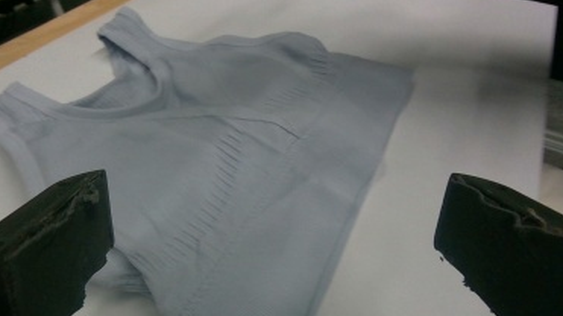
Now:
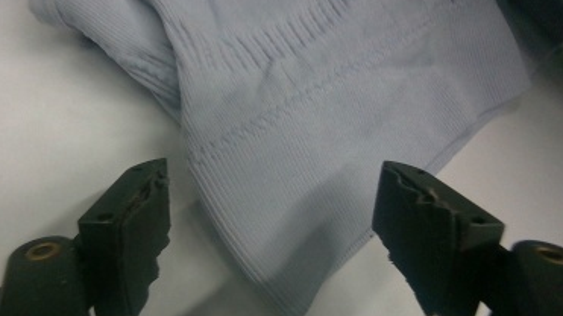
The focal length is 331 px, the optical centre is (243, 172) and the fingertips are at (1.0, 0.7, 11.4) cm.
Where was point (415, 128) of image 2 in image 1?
[313, 229]
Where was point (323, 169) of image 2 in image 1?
[258, 294]
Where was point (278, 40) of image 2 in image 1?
[198, 224]
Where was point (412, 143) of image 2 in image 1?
[315, 239]
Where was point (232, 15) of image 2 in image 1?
[166, 224]
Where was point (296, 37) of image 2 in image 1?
[209, 216]
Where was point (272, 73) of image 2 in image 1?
[201, 250]
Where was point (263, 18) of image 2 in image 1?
[185, 215]
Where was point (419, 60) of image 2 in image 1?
[296, 183]
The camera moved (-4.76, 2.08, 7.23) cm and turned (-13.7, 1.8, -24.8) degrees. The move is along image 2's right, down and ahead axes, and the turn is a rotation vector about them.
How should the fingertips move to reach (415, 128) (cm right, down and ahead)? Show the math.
In image 1: (313, 229)
Lens distortion: small
Corrected for the turn = (313, 229) rotated by (13.7, -1.8, 24.8) degrees = (288, 173)
Parallax in x = 288 - 415 = -127 px
Pixels from centre = 288 - 243 = 45 px
Depth = (focal length · move right - pixels from centre · move ahead) / parallax = (331 · (-4.76) - 45 · 7.23) / (-127) = (-1575.56 - 325.35) / (-127) = -1900.91 / (-127) = 15.0 cm
Right of the camera = (x - centre x) · depth / focal length = (415 - 243) · 15.0 / 331 = 7.8 cm
Down from the camera = (y - centre y) · depth / focal length = (128 - 172) · 15.0 / 331 = -2.0 cm
From the fingertips = (right, down, depth) - fingertips = (7.8, -2.0, 15.0) - (1.0, 0.7, 11.4) = (6.8, -2.7, 3.6) cm
Is that point where the fingertips would close? no
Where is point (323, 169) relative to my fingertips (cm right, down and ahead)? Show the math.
In image 1: (258, 294)
Lens distortion: small
Corrected for the turn = (258, 294) rotated by (13.7, -1.8, 24.8) degrees = (214, 205)
Parallax in x = 214 - 323 = -109 px
Pixels from centre = 214 - 243 = -29 px
Depth = (focal length · move right - pixels from centre · move ahead) / parallax = (331 · (-4.76) - (-29) · 7.23) / (-109) = (-1575.56 - (-209.67)) / (-109) = -1365.89 / (-109) = 12.5 cm
Right of the camera = (x - centre x) · depth / focal length = (323 - 243) · 12.5 / 331 = 3.0 cm
Down from the camera = (y - centre y) · depth / focal length = (169 - 172) · 12.5 / 331 = -0.1 cm
From the fingertips = (right, down, depth) - fingertips = (3.0, -0.1, 12.5) - (1.0, 0.7, 11.4) = (2.0, -0.8, 1.1) cm
Is that point where the fingertips would close? maybe
